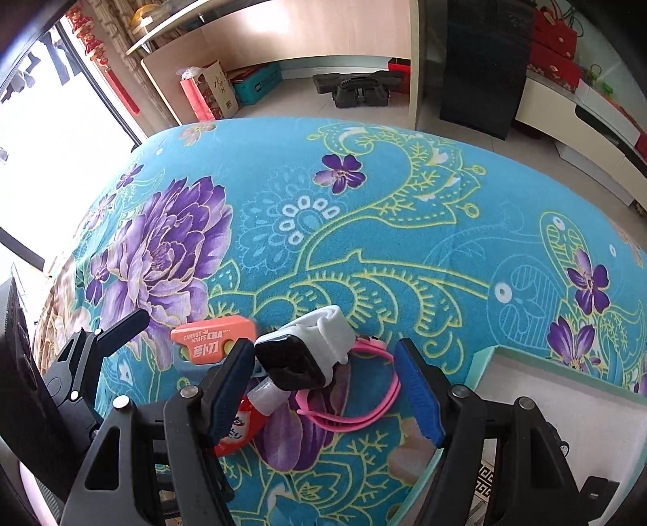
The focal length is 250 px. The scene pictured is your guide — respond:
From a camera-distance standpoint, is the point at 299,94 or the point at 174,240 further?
the point at 299,94

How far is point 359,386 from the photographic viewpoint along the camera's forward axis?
0.454 feet

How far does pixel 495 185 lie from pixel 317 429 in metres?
0.231

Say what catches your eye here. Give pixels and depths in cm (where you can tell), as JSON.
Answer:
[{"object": "pink band", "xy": [356, 401]}, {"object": "white-strapped smartwatch", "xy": [307, 352], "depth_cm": 11.0}, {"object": "red bottle", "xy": [237, 429]}]

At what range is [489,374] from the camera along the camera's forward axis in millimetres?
119

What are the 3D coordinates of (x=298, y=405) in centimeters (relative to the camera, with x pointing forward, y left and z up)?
(14.1, 1.5, -8.0)

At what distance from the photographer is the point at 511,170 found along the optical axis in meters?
0.167

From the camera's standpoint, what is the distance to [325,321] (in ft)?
0.406

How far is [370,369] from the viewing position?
0.141 m

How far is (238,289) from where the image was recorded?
174 mm

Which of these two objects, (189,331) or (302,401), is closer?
(302,401)

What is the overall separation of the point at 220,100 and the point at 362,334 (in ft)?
4.507

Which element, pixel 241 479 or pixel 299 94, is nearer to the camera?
pixel 241 479

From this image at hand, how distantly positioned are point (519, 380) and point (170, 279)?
0.928ft

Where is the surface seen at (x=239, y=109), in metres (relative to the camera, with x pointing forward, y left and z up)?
(1.122, 0.478, 0.971)

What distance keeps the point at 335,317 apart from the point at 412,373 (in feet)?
0.175

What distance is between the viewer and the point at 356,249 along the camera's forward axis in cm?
16.7

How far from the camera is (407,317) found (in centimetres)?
14.6
